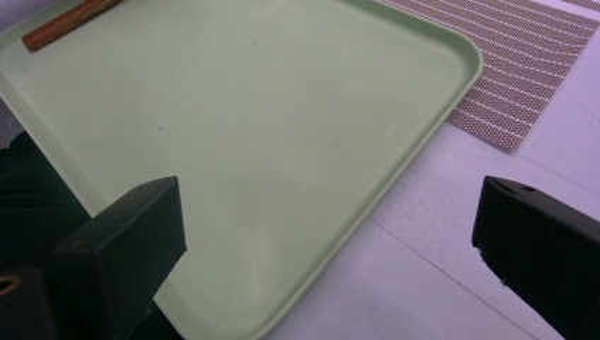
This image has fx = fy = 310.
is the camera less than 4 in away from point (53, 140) no
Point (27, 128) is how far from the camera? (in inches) 9.3 in
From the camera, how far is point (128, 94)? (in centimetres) 25.5 cm
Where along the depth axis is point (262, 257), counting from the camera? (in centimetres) 17.7 cm
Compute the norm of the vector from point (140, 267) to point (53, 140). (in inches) 9.2 in
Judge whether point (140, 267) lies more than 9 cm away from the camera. no
